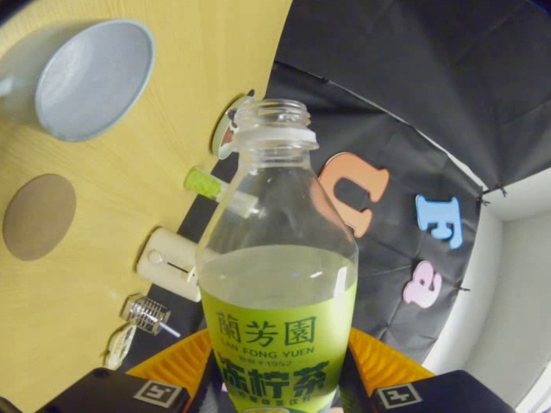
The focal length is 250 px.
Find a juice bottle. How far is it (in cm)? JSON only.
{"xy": [275, 259], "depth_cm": 7.6}
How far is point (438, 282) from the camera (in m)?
1.027
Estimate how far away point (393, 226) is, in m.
0.988
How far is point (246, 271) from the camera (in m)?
0.076
